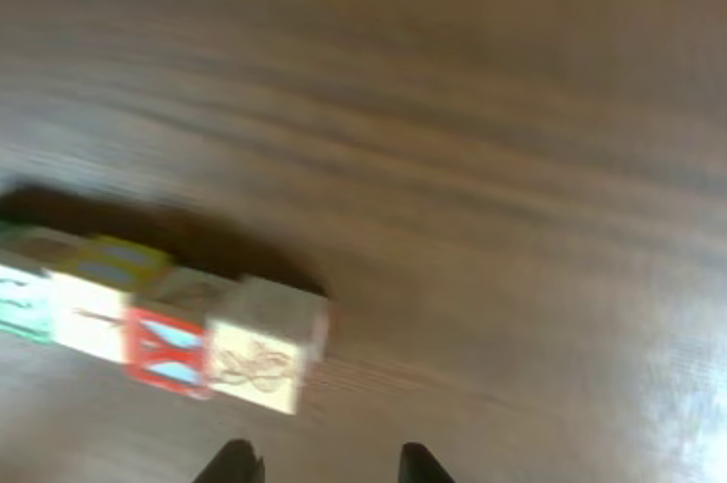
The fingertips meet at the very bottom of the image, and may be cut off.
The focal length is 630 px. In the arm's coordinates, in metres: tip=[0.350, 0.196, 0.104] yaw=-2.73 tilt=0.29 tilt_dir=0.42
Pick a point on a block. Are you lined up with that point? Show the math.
Block: at (269, 322)
Where the gripper would land: (430, 208)
Error right in the image: about -0.045 m
Error up in the image: about -0.036 m
Image right, in the arm's axes = (cos(yaw), sin(yaw)) = (cos(-2.73), sin(-2.73)) = (-0.916, -0.400)
Image up, in the arm's axes = (-sin(yaw), cos(yaw)) = (0.400, -0.916)
Move = error right * image right + error up * image up = -0.045 * (-0.916, -0.400) + (-0.036) * (0.400, -0.916) = (0.027, 0.051) m
Target = tip + move = (0.350, 0.196) + (0.027, 0.051) = (0.377, 0.247) m
Length of the move = sqrt(0.027^2 + 0.051^2) = 0.058 m
Lined up (within 0.02 m)? 0.058 >= 0.02, so no
